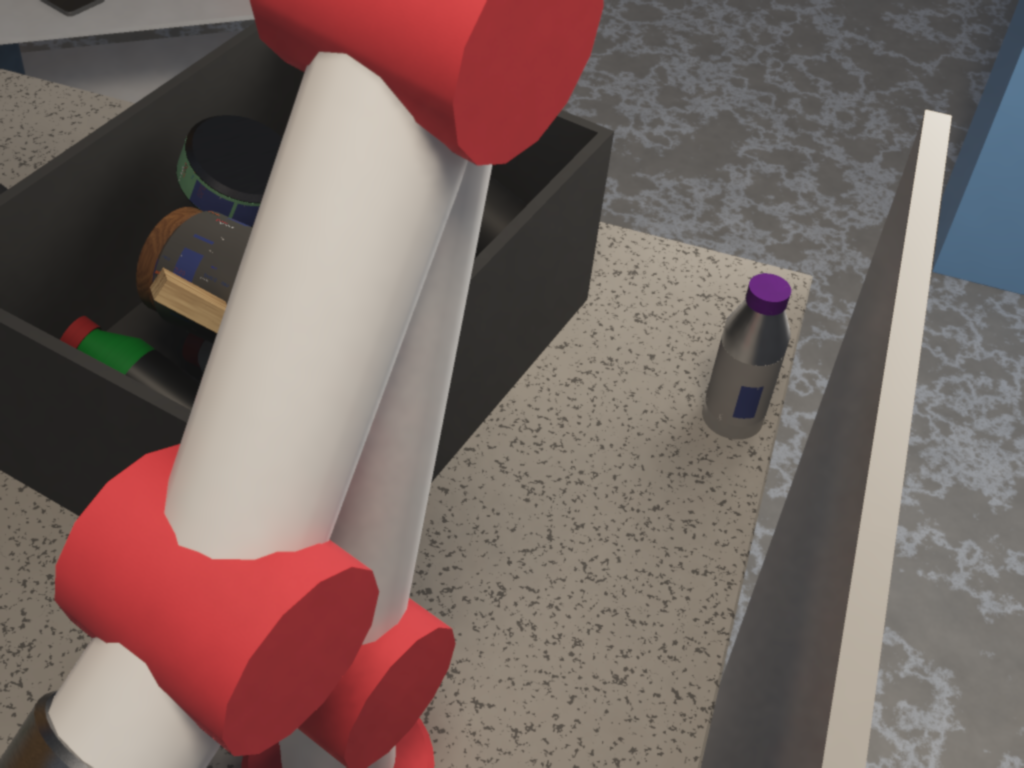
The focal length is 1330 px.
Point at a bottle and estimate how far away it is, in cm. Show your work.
Pixel: (749, 359)
Edge pixels: (719, 346), (781, 365)
Size in the image = sqrt((781 - 719)**2 + (365 - 346)**2) = 65 px
Real size ~ 4.6 cm
Depth = focal length * real size / size in the image = 1330 * 4.6 / 65 = 94.1 cm
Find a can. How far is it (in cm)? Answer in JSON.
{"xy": [228, 165], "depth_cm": 95.6}
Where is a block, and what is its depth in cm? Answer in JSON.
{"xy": [188, 299], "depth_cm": 85.7}
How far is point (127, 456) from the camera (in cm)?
82.4
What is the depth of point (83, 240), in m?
0.967
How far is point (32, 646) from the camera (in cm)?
84.5
